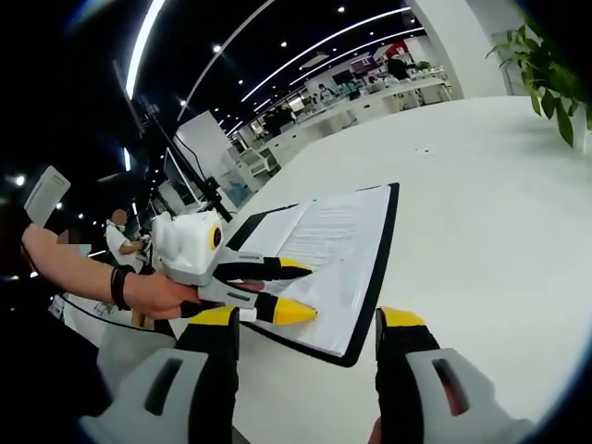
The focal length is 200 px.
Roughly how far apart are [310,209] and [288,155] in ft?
8.632

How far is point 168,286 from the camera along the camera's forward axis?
0.184 meters

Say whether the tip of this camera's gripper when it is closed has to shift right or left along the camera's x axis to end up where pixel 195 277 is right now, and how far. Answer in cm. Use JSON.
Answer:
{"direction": "left", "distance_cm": 11.4}

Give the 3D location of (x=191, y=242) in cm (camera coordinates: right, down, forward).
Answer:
(-11.1, 1.7, 17.0)

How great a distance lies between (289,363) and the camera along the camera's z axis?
7.16 inches

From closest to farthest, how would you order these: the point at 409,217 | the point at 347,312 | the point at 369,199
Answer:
the point at 347,312, the point at 409,217, the point at 369,199

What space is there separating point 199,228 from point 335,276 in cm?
17.2

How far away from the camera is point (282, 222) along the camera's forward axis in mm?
465

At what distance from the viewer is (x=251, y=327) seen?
0.255 meters

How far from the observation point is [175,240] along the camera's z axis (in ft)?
0.534

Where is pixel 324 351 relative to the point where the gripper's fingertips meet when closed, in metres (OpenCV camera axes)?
(0.018, 0.070, 0.048)

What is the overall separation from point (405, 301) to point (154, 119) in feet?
3.181

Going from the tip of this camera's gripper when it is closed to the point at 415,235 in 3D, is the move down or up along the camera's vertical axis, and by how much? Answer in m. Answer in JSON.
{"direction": "up", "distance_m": 0.049}

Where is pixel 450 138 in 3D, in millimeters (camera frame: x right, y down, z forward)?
(376, -223, 354)

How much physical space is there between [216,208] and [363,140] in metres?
0.660

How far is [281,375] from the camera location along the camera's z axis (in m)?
0.173

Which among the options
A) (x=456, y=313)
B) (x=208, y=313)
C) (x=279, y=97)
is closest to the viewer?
(x=208, y=313)

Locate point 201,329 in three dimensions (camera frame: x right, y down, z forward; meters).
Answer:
(-0.050, 0.051, 0.076)

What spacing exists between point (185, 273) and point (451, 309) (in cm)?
26.7

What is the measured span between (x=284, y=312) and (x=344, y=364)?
8.3cm

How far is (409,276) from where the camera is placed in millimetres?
192

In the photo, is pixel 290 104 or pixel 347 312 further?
pixel 290 104

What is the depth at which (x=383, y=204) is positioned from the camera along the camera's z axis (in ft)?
1.010

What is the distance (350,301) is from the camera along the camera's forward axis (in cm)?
20.1

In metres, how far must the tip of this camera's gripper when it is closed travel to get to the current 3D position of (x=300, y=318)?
0.079

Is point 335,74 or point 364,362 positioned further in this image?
point 335,74

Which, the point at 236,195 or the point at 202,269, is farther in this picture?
the point at 236,195
